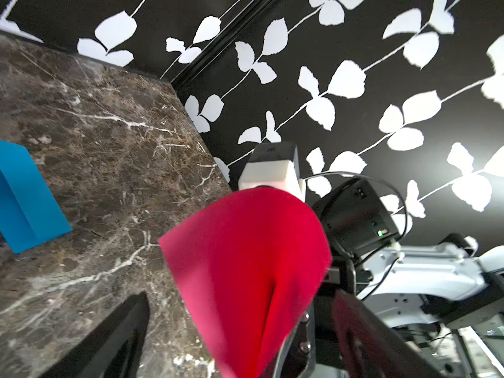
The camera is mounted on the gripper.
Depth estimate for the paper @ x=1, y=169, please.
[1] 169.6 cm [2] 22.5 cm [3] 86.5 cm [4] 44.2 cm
2
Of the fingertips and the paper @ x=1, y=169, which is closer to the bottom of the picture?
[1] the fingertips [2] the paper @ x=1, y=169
1
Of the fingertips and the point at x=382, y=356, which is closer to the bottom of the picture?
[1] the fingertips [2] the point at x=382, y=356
2
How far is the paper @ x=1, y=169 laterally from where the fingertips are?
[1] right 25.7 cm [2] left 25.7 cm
2
